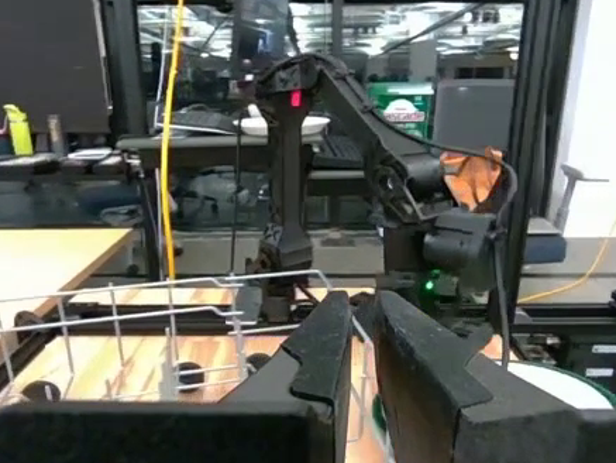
<question>Which one's further back, pixel (x=143, y=106) or pixel (x=510, y=7)?</question>
<answer>The farther one is pixel (x=510, y=7).</answer>
<question>How far would I have to move to get from pixel (x=592, y=285) to pixel (x=35, y=69) in a straight line? Roughly is fine.</question>
<answer>3.6 m</answer>
<question>Pixel (x=35, y=69) or pixel (x=453, y=30), which one's closer?</question>
<answer>Pixel (x=35, y=69).</answer>
<question>Compute the depth of pixel (x=275, y=102) in camera coordinates. Roughly is fine.</question>
<answer>Approximately 0.6 m.</answer>
<question>whether pixel (x=481, y=328) is farther from the viewer than pixel (x=592, y=285)</question>
<answer>no</answer>
<question>If you stretched a string from pixel (x=481, y=328) straight to pixel (x=143, y=106), how long would it be? Roughly is fine.</question>
<answer>That's roughly 0.9 m.</answer>
